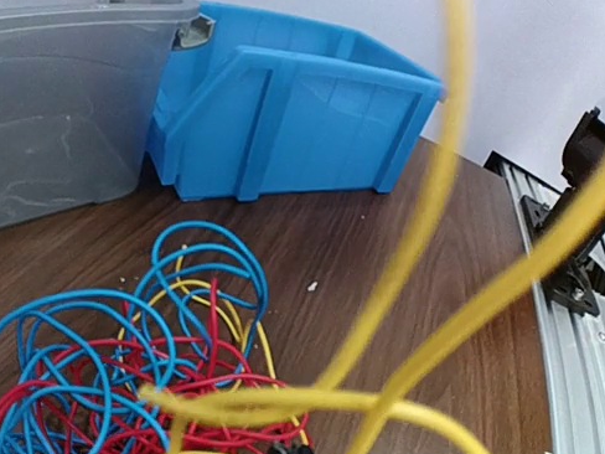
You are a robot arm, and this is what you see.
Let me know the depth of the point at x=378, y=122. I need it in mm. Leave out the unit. 318
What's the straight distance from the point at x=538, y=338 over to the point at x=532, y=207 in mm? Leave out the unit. 232
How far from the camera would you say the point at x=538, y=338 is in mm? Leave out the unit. 282
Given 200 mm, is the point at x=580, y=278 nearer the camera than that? no
